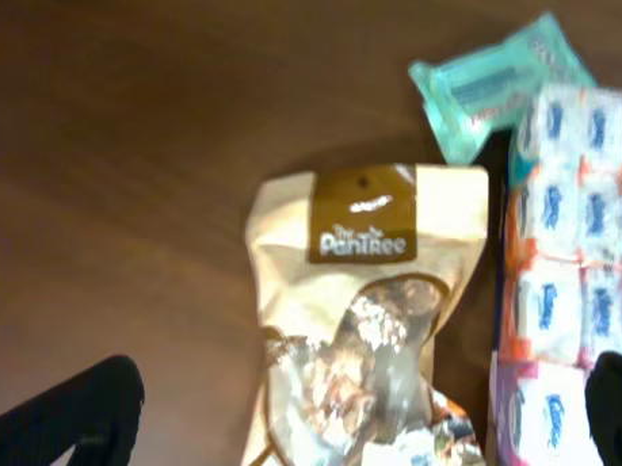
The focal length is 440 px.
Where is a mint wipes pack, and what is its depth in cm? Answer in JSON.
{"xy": [479, 88], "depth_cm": 30.0}
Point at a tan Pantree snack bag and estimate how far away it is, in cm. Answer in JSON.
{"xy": [367, 235], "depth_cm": 27.6}
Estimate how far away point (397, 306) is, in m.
0.255
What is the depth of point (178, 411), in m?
0.268
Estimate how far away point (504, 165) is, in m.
0.317
